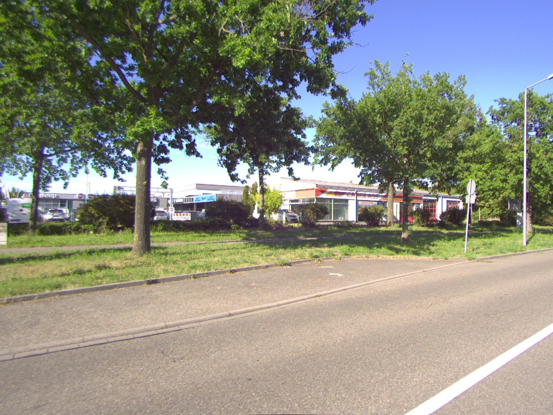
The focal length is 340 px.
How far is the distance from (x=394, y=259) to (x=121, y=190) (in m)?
14.2

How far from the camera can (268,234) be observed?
18.9 metres

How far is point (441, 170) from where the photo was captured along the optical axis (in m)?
27.4

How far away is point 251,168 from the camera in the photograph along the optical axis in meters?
21.7

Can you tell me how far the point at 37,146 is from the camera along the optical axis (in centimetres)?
1505

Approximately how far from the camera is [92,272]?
7.91 m

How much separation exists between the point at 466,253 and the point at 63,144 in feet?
59.6

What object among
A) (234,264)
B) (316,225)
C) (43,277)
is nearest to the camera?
(43,277)

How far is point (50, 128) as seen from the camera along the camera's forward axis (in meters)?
14.9

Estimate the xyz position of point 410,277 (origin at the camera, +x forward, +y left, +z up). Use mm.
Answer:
(8649, -3454, -1734)

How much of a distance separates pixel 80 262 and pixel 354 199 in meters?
35.3

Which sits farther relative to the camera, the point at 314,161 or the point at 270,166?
the point at 314,161

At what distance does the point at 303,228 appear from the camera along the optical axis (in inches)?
924

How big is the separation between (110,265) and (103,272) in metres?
0.99

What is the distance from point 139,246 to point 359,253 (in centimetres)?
746

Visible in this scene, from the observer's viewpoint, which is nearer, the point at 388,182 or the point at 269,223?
the point at 269,223

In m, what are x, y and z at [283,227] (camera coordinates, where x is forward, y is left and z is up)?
(22.97, -0.52, -1.30)

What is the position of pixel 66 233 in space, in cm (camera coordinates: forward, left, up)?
(1669, 1006, -119)

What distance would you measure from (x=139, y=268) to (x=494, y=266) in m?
10.3

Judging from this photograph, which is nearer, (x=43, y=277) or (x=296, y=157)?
(x=43, y=277)

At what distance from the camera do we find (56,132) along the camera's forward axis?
589 inches

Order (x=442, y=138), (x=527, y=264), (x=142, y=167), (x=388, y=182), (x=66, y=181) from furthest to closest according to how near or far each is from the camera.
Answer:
(x=388, y=182) > (x=66, y=181) > (x=442, y=138) > (x=527, y=264) > (x=142, y=167)

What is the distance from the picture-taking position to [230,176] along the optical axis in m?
12.1
